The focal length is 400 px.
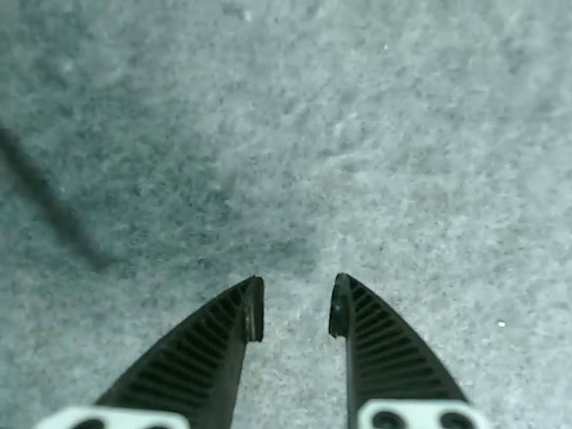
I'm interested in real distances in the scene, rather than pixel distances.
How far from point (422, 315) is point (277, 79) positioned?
0.303ft

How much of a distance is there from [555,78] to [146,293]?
0.150 meters

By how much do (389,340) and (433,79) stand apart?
3.20 inches

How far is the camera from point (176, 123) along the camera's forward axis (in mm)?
128

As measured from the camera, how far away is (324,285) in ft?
0.450

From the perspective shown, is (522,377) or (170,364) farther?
(522,377)

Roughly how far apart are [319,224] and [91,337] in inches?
3.45

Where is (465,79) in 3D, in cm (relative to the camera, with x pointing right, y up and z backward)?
(5.3, 4.2, -12.7)

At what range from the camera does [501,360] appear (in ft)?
0.462

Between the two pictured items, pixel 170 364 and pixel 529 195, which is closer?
pixel 170 364

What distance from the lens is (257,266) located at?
0.136 meters

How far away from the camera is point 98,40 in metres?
0.125

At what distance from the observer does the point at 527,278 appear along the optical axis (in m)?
0.137

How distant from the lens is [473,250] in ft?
0.444

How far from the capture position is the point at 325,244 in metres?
0.135

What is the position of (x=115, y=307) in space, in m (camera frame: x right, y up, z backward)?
(-0.062, -0.032, -0.138)

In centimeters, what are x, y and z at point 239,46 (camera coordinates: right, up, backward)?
(-1.8, 5.2, -12.5)

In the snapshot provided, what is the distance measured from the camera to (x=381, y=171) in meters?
0.131

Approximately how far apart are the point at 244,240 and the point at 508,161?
0.090 m

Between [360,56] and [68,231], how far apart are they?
110 millimetres
